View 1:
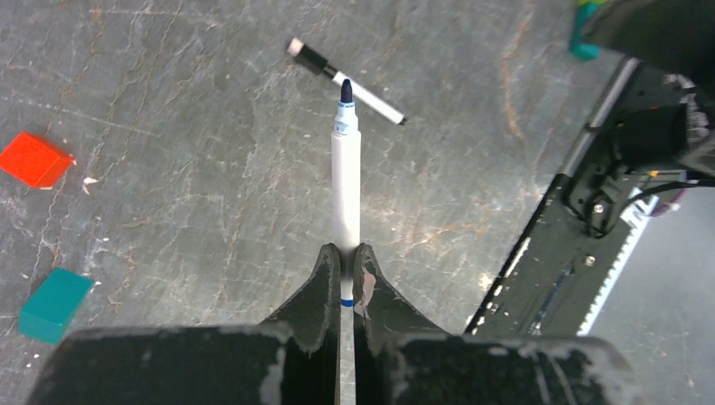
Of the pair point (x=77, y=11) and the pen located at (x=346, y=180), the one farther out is point (x=77, y=11).
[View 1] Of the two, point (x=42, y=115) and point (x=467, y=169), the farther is point (x=467, y=169).
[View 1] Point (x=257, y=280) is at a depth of 31 centimeters.
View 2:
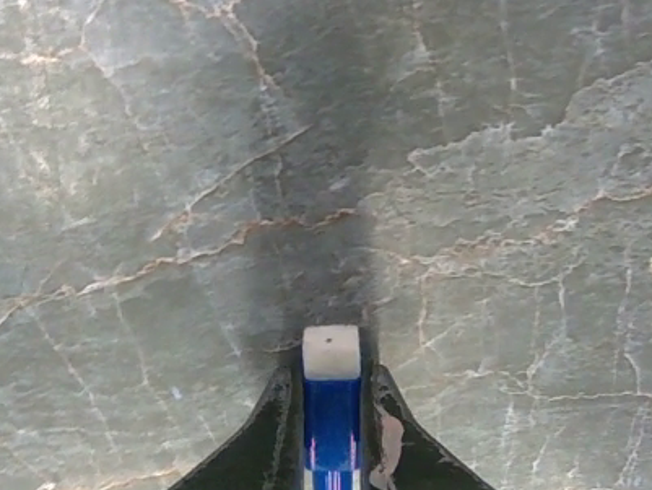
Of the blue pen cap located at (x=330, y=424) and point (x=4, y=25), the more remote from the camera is the blue pen cap located at (x=330, y=424).
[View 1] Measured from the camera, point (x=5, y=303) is 26 centimeters away.
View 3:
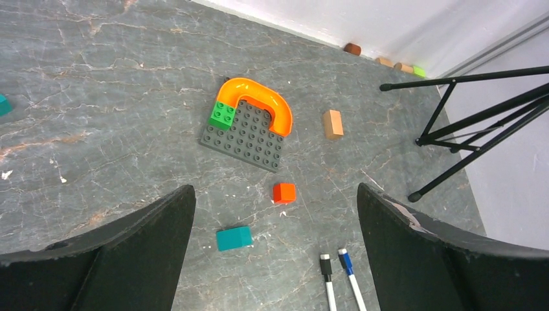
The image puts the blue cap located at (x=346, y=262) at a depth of 44 centimeters.
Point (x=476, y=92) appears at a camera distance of 78 centimeters.
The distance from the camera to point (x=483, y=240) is 8 centimeters.
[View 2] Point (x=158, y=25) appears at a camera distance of 12 centimeters.
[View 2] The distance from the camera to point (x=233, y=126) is 13 centimeters.
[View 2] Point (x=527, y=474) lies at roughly 17 centimeters from the camera.
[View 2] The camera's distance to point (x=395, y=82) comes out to 13 centimeters.
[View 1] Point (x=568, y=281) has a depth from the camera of 40 centimeters.
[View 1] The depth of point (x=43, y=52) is 26 centimeters.
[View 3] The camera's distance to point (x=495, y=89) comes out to 74 centimeters.
